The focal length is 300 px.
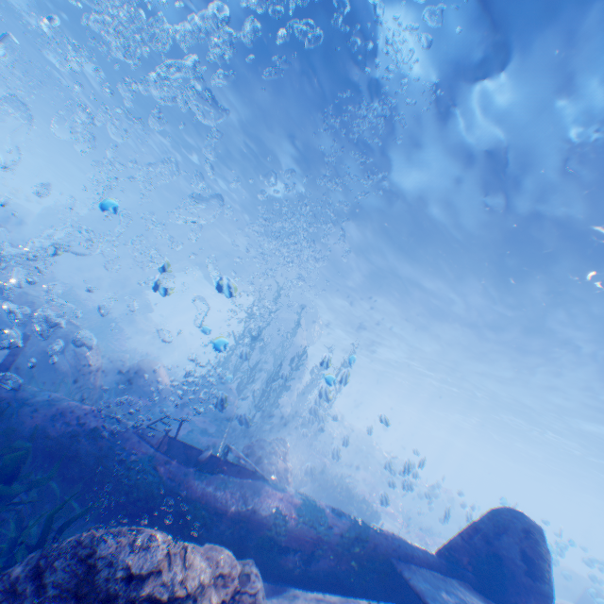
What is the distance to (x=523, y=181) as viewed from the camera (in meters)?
9.74

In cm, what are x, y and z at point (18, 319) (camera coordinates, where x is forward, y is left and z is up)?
(971, 912, -56)

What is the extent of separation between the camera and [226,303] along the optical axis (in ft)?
195

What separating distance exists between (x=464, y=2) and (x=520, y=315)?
45.7 ft

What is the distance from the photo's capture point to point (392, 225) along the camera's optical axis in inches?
581

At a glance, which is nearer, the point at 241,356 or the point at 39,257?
the point at 241,356

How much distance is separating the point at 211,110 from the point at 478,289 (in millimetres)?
15871

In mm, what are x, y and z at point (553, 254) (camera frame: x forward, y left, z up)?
(11516, -9590, 1817)

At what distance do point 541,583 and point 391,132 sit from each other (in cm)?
1210

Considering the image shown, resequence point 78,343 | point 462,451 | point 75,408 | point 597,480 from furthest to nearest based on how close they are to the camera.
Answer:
point 462,451 → point 597,480 → point 78,343 → point 75,408

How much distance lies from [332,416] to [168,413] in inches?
259

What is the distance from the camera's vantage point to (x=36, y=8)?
14312mm

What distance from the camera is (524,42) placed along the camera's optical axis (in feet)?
23.0

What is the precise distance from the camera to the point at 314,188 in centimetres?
1534

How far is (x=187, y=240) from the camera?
97.3 ft

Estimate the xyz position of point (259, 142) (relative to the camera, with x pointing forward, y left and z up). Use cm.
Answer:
(1453, 207, 765)

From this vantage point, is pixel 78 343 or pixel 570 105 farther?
pixel 78 343

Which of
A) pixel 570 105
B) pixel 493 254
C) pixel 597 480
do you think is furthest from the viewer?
pixel 597 480

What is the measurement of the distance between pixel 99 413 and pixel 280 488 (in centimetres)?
365

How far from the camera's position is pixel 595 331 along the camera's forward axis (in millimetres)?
13984

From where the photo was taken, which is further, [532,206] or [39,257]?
[39,257]

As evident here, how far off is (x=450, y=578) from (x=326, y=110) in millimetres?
13273

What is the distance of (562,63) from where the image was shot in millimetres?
6969
